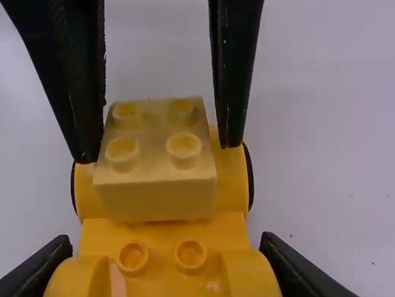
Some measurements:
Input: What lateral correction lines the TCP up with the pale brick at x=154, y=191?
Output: left: 3 mm
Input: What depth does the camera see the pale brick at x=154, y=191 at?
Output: approximately 79 mm
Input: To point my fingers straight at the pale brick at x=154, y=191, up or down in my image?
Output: up
